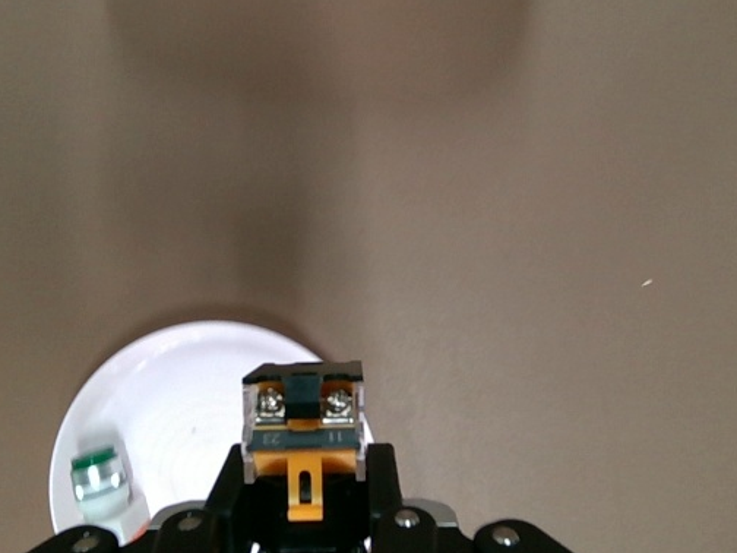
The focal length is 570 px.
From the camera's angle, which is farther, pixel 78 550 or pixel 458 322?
pixel 458 322

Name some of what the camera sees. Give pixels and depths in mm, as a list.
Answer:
- orange switch [303,433]: 130 mm
- pink plate [171,389]: 321 mm

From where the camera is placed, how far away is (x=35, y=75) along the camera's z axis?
326 millimetres

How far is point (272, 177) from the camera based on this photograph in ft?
1.095

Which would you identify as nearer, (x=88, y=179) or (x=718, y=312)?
(x=88, y=179)

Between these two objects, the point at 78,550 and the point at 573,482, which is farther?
the point at 573,482

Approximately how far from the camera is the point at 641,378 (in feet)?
1.134

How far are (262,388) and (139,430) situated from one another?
0.732ft

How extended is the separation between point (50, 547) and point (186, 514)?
0.084 ft

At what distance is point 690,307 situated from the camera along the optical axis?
1.140 feet

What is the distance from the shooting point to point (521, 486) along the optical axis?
0.341 m

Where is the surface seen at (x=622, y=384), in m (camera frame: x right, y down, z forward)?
(0.152, 0.065, 0.345)

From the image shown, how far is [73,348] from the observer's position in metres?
0.326

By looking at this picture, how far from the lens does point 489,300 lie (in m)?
0.341

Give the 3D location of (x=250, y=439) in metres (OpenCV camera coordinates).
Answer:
(-0.027, 0.038, 0.130)

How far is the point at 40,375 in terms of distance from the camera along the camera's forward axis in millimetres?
325

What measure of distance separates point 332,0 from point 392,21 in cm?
3.8

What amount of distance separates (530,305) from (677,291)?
3.58 inches
